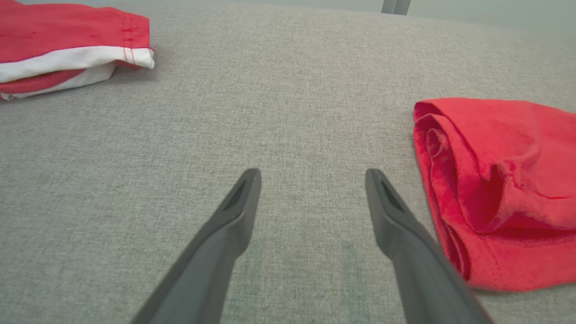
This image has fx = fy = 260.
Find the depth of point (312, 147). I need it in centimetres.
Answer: 16.7 cm
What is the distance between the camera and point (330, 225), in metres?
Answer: 0.137 m
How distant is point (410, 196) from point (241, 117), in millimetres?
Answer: 119 mm
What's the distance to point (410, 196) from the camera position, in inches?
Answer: 5.8 in
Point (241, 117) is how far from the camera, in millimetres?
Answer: 182 mm
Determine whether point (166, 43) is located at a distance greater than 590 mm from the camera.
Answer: No
